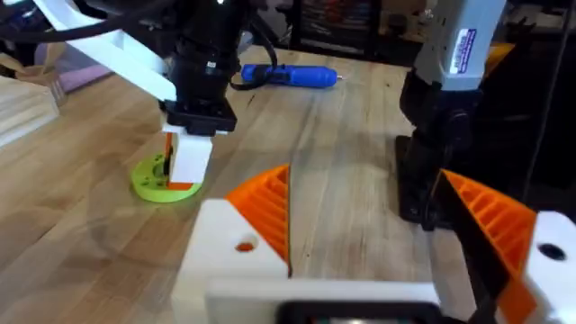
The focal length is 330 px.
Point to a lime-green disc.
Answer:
[162, 180]

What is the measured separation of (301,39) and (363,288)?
73.78 inches

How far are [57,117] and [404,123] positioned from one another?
608mm

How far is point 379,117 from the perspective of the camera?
629 mm

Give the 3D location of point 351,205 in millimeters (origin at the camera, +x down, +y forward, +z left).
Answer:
(52, 423, -85)

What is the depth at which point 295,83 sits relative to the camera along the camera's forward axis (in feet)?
2.320

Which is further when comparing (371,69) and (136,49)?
(371,69)

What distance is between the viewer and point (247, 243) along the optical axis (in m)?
0.108

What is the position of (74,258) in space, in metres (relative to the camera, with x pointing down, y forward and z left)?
(0.094, 0.330, 0.213)

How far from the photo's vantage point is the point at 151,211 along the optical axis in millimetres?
389

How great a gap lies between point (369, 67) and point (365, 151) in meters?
0.408

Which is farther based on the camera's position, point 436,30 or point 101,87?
point 101,87

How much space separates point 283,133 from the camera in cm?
55.5

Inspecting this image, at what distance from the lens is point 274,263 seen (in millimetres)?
99

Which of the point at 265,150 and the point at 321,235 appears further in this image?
the point at 265,150

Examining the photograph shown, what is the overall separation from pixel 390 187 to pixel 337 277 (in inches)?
6.90

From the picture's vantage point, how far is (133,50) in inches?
11.49

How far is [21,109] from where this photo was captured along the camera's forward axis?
50.5cm
